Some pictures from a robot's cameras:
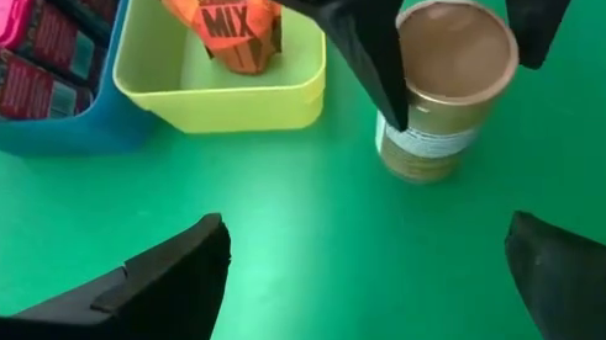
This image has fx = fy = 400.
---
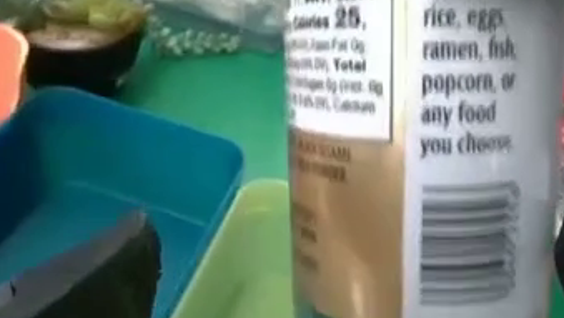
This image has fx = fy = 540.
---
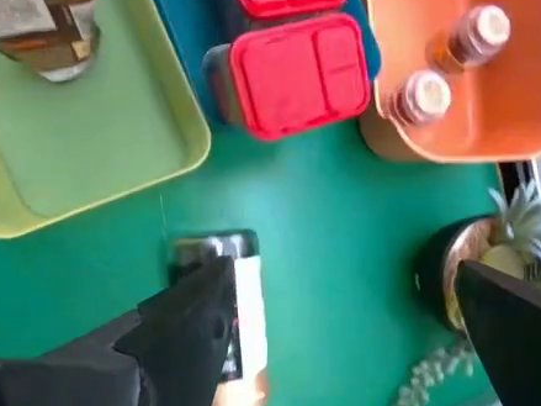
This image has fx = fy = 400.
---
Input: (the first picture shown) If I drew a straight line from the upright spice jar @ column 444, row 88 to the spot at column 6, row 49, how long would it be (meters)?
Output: 0.244
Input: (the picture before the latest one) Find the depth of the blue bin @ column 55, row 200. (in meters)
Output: 0.334
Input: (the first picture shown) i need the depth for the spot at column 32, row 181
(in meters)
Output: 0.306
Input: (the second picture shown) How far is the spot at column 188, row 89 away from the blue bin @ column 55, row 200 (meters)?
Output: 0.153
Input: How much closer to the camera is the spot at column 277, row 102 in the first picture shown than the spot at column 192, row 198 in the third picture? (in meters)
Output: 0.051
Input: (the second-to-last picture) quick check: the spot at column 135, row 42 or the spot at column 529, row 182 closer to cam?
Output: spot at column 529, row 182
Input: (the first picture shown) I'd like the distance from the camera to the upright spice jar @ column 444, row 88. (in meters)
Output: 0.170
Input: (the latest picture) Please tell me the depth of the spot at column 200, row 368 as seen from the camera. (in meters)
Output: 0.083
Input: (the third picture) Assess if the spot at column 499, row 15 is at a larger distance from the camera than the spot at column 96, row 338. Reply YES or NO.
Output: YES
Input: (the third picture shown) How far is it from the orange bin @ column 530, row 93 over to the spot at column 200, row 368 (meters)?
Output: 0.342
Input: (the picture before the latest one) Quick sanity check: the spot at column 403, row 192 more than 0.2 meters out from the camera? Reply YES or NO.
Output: NO
